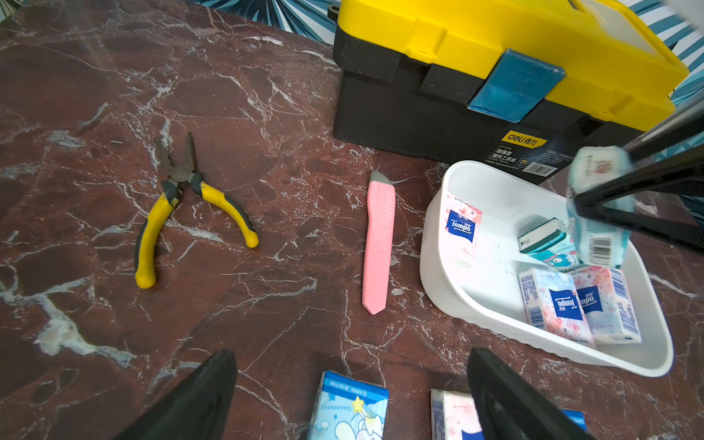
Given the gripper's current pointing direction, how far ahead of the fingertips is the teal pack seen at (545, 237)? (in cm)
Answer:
Roughly 18.9 cm ahead of the tips.
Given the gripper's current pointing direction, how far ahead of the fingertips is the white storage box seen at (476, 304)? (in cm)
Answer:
Roughly 8.7 cm ahead of the tips.
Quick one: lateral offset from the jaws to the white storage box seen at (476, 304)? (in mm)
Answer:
Should be 102 mm to the right.
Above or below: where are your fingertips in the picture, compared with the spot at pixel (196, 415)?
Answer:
The fingertips appear above the spot at pixel (196, 415) in the picture.
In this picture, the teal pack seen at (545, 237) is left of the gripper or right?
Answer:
It's right for the teal pack seen at (545, 237).
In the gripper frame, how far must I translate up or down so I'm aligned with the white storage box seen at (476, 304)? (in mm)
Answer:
The gripper should go 61 mm down.
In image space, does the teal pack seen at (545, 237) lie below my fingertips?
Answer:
No.
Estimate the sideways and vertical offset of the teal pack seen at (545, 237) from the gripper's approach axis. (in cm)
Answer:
Go 23.1 cm to the right and 6.3 cm down.
